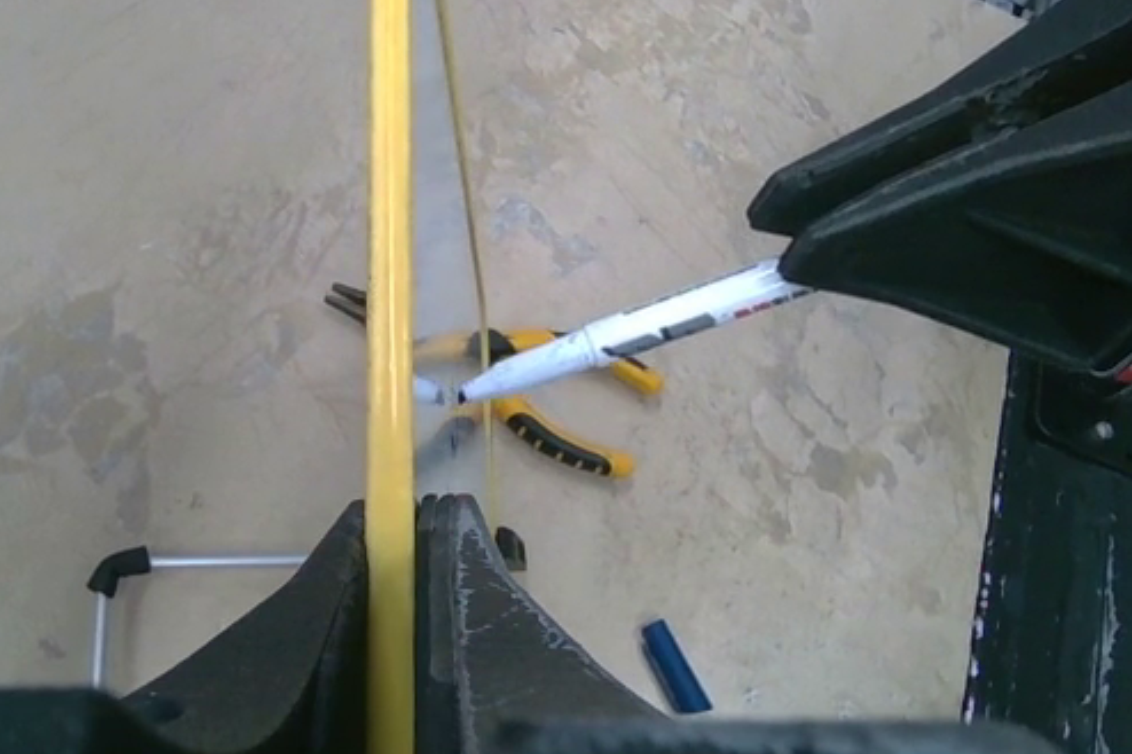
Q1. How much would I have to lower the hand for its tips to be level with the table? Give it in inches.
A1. The drop is 10.5 inches.

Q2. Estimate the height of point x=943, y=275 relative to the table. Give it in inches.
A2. Its height is 10.3 inches.

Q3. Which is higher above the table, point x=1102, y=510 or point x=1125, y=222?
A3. Point x=1125, y=222 is higher.

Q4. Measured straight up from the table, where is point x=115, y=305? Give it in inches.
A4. Its height is 0.0 inches.

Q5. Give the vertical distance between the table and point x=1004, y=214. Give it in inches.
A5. Its height is 10.8 inches.

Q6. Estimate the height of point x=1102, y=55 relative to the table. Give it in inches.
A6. Its height is 11.6 inches.

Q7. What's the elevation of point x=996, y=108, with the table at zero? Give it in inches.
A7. Its height is 11.2 inches.

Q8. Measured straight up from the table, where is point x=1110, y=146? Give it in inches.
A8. Its height is 11.6 inches.

